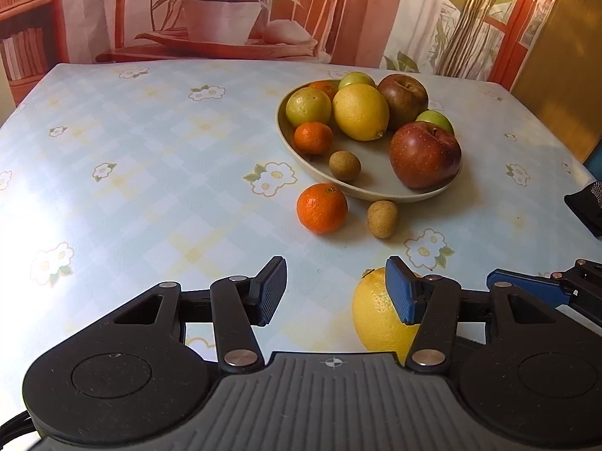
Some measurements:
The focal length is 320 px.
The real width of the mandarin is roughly 3.8cm.
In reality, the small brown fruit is 2.5cm wide.
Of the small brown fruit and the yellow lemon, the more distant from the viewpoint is the small brown fruit.
